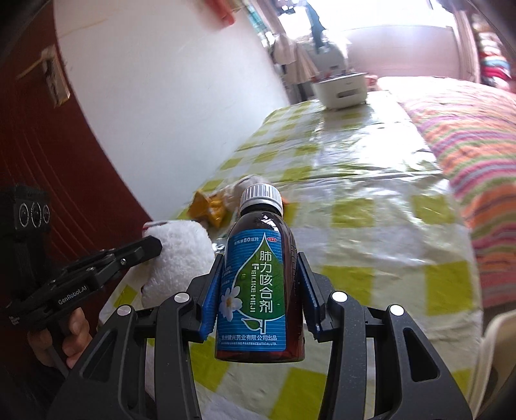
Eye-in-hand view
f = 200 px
the bottle near (x=260, y=312) grasp width - 3.6 cm.
measured depth of the bottle near (x=260, y=312) - 7.6 cm.
